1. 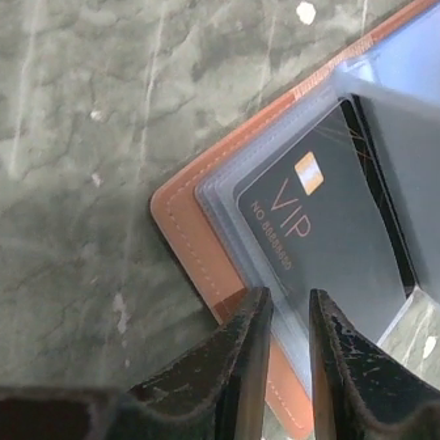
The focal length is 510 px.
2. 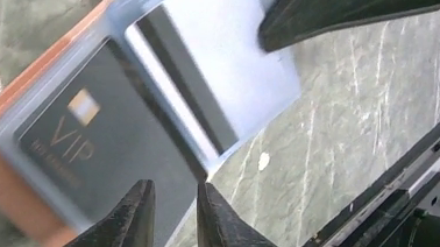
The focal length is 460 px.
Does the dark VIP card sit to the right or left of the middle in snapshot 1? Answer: Right.
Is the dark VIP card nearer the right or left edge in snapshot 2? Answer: Left.
